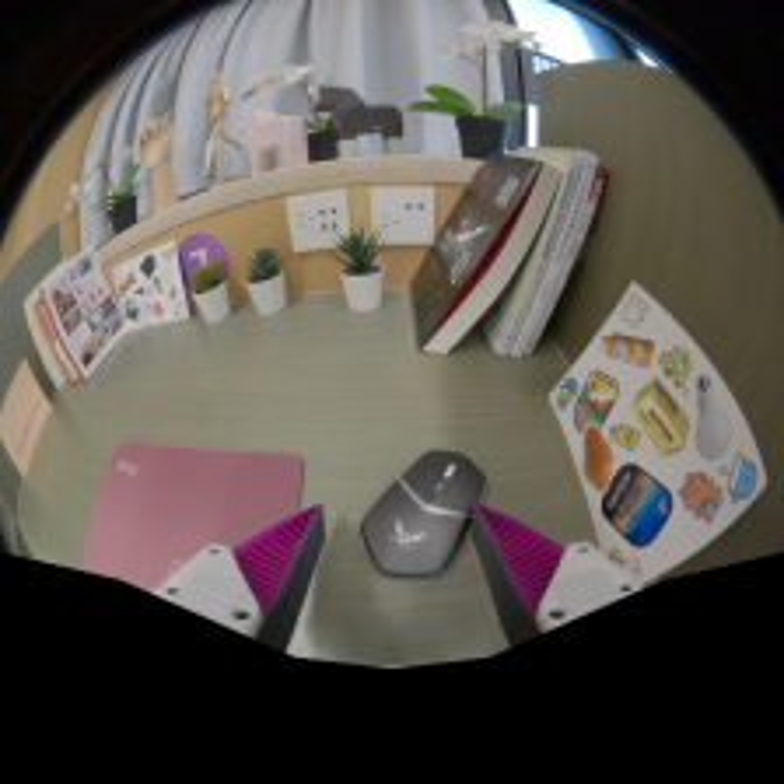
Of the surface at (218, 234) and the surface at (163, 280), the surface at (163, 280) is lower.
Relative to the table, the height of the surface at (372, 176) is 183 millimetres.
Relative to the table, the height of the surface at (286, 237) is 103 millimetres.
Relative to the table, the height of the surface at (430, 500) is 32 millimetres.
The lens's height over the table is 214 millimetres.
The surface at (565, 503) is 0 millimetres above the table.
